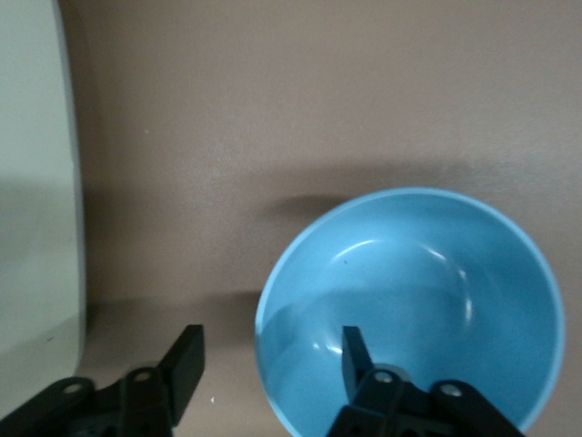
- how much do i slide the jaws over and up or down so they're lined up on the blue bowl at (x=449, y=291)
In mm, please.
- right by 94 millimetres / up by 23 millimetres
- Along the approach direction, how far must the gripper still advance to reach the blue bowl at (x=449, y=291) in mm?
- approx. 27 millimetres
